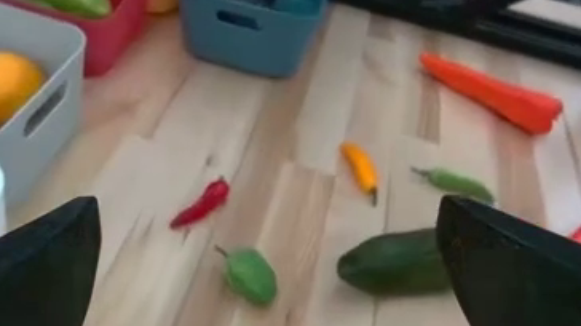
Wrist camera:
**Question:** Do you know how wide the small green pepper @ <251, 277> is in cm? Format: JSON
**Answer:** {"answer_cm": 3.0}

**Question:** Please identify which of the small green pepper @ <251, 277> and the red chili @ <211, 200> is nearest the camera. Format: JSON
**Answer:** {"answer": "small green pepper"}

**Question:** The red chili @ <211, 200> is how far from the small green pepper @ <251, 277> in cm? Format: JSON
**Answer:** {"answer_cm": 7.4}

